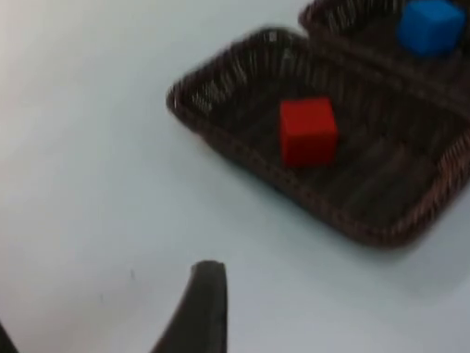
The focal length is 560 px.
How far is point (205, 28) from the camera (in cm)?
79.3
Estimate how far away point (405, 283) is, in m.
0.50
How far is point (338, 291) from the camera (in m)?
0.50
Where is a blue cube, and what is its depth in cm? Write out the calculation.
Location: (432, 24)
Endpoints: (403, 14), (459, 38)
Size in the image = √((459 - 403)² + (38 - 14)²) = 61 px
Physical size ≈ 7.1 cm
Depth = focal length · physical size / size in the image = 560 · 7.1 / 61 = 65.2 cm
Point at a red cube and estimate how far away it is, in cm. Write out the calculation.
Location: (308, 126)
Endpoints: (306, 99), (311, 165)
Size in the image = √((311 - 306)² + (165 - 99)²) = 66 px
Physical size ≈ 6.8 cm
Depth = focal length · physical size / size in the image = 560 · 6.8 / 66 = 57.7 cm
